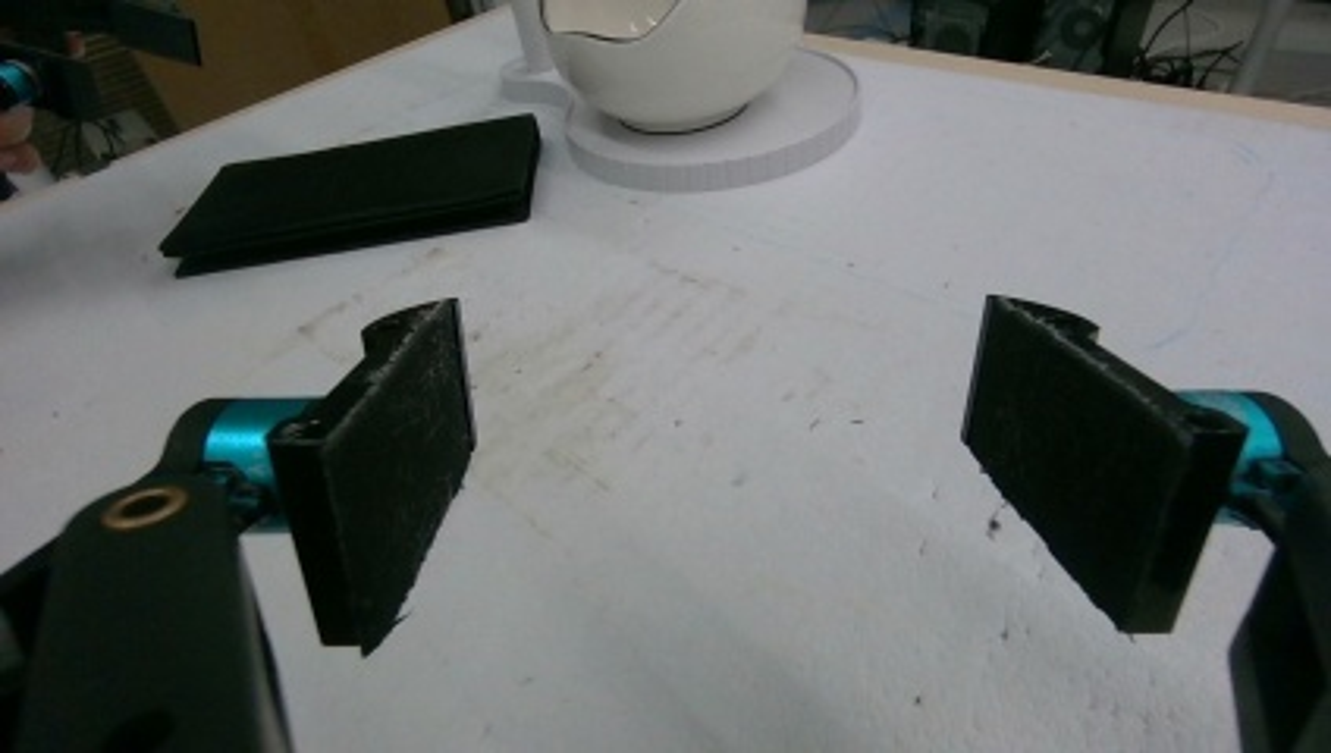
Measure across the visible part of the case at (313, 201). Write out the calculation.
Real size ~ 18.9 cm
Edges: (176, 225), (535, 165)
Size in pixels = sqrt((535 - 176)**2 + (225 - 165)**2) = 364 px
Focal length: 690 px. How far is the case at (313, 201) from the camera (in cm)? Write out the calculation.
Depth = focal length * real size / size in pixels = 690 * 18.9 / 364 = 35.8 cm
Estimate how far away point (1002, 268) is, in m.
0.263
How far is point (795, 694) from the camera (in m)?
0.160
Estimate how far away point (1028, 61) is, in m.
1.505
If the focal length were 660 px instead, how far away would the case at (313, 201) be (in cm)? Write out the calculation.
Depth = focal length * real size / size in pixels = 660 * 18.9 / 364 = 34.3 cm
